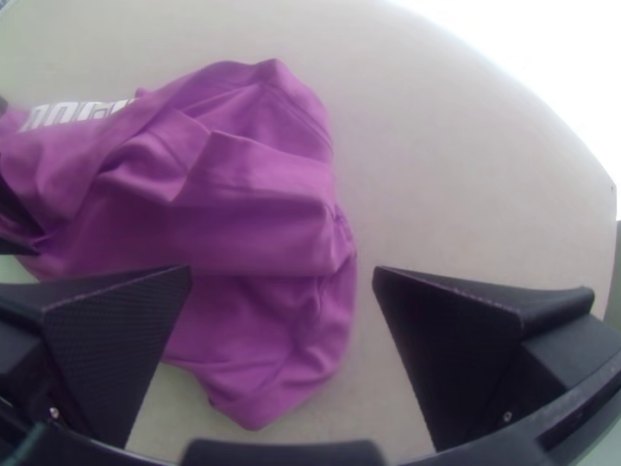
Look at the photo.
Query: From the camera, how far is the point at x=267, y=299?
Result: 17.7cm
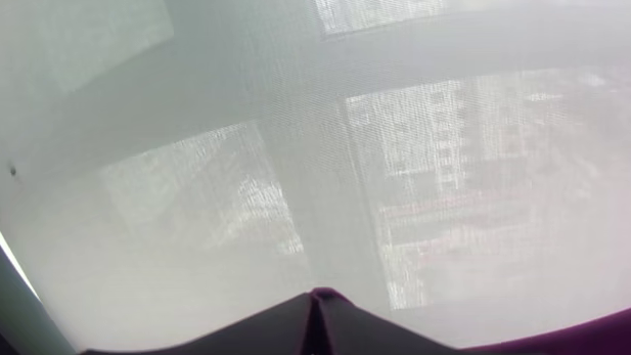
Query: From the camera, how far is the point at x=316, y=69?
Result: 27.7cm
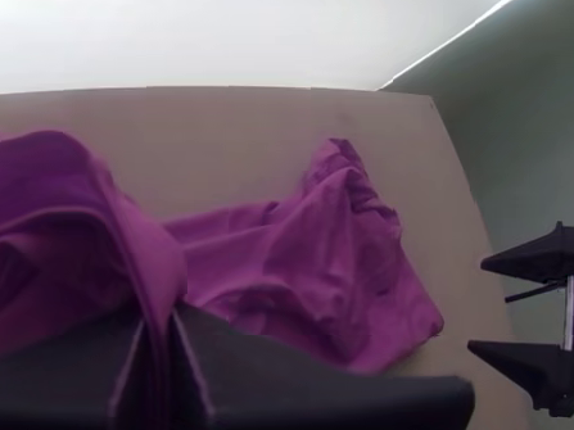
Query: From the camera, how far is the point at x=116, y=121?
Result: 31.2cm
